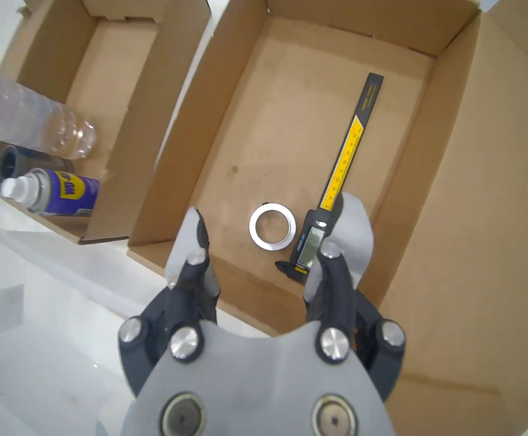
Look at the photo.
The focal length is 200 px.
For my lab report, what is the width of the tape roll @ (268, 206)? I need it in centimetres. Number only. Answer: 4.9
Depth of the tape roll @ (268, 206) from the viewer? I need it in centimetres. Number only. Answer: 20.8
